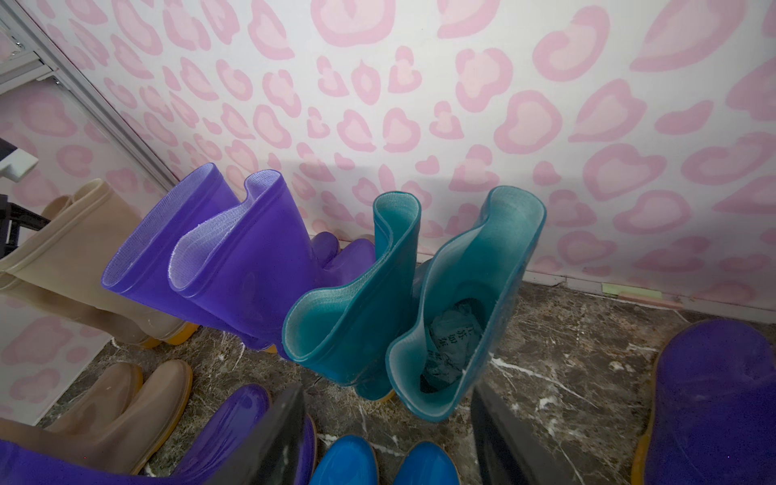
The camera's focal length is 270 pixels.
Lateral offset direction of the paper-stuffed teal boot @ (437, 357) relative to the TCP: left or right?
right
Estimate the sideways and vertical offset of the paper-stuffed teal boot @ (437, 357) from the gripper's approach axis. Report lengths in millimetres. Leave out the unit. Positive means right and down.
(59, 161)
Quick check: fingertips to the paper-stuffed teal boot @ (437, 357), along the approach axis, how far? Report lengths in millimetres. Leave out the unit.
163
